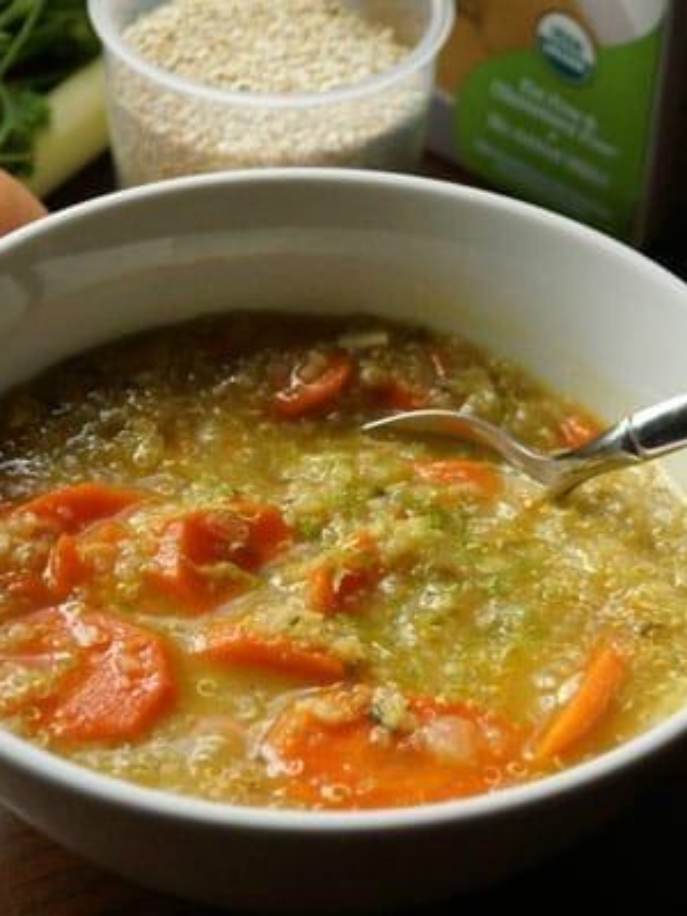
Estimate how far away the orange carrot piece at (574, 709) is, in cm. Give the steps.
Endpoints: (618, 646), (545, 763)
Actual size ~ 2.4 cm
Size in pixels = sqrt((618 - 545)**2 + (763 - 646)**2) = 138 px
Focal length ~ 2680 px
Distance = focal length * actual size / size in pixels = 2680 * 2.4 / 138 = 46.6 cm
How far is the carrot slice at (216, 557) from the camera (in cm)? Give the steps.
Endpoints: (151, 541), (287, 540)
Actual size ~ 2.5 cm
Size in pixels = sqrt((287 - 151)**2 + (541 - 540)**2) = 136 px
Distance = focal length * actual size / size in pixels = 2680 * 2.5 / 136 = 49.3 cm
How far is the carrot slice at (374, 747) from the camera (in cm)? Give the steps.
Endpoints: (259, 747), (520, 747)
Actual size ~ 4.5 cm
Size in pixels = 520 - 259 = 261 px
Distance = focal length * actual size / size in pixels = 2680 * 4.5 / 261 = 46.2 cm
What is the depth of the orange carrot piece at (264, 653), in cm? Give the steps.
Endpoints: (203, 641), (348, 666)
Actual size ~ 2.6 cm
Size in pixels = sqrt((348 - 203)**2 + (666 - 641)**2) = 147 px
Distance = focal length * actual size / size in pixels = 2680 * 2.6 / 147 = 47.4 cm
